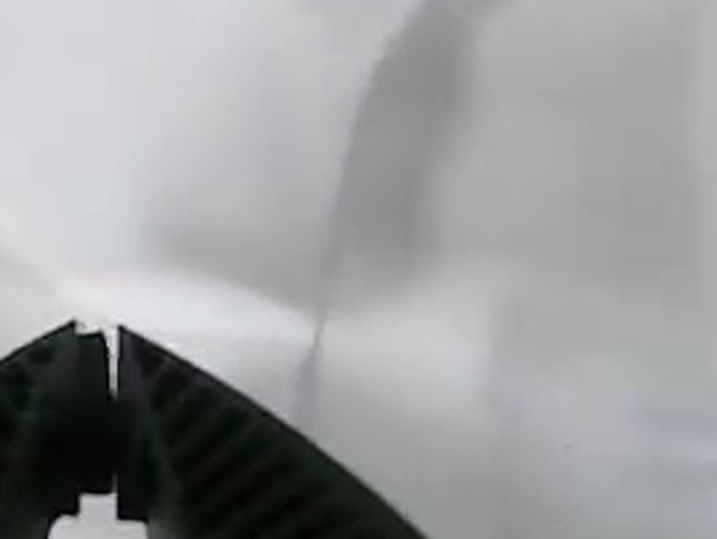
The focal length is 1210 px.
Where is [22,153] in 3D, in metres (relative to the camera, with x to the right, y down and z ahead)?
(-0.042, -0.015, 0.148)

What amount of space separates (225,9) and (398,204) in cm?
3.1

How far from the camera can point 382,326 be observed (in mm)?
149

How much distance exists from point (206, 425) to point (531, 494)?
53 millimetres

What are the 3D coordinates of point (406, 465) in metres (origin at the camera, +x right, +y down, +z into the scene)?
(0.006, 0.024, 0.152)

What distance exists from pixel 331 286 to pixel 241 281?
11mm

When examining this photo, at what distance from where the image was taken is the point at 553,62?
142 mm

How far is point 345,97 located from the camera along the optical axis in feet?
0.460

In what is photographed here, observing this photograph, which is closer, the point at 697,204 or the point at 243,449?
the point at 243,449

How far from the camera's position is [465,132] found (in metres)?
0.144

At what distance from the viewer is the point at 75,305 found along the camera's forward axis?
14.8 centimetres

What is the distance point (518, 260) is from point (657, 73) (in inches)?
1.02

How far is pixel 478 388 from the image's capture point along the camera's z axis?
151mm

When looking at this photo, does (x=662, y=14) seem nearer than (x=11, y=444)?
No

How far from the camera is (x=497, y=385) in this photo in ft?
0.495

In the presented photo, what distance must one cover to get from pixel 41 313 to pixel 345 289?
3.8 centimetres

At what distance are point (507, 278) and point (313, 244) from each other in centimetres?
2.3

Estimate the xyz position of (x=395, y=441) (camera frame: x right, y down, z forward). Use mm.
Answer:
(4, 21, 151)

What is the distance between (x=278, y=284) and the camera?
5.68 inches

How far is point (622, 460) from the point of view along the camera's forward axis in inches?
5.97
